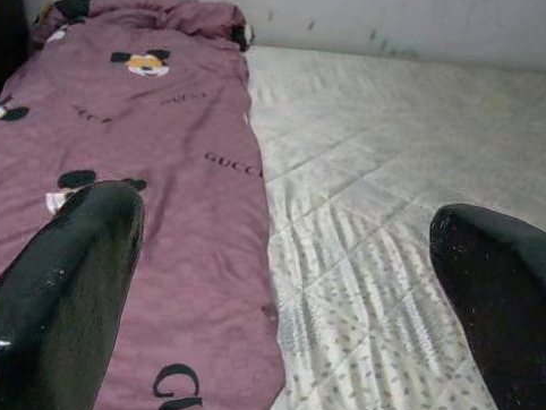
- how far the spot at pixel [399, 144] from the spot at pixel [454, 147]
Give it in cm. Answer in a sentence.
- In the real scene, the spot at pixel [399, 144] and the spot at pixel [454, 147] are separated by 12.0cm, point to point.
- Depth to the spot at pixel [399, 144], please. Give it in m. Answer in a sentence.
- Along the camera's viewing axis, the spot at pixel [399, 144] is 0.916m out.
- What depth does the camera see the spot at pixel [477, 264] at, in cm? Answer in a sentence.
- Looking through the camera, the spot at pixel [477, 264] is about 8.6cm away.
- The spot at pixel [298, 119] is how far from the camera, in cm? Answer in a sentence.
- The distance between the lens and the spot at pixel [298, 119] is 94.8cm.
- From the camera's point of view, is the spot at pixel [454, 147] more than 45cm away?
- Yes.
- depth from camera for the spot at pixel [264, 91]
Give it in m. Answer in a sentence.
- The camera is separated from the spot at pixel [264, 91] by 1.043m.
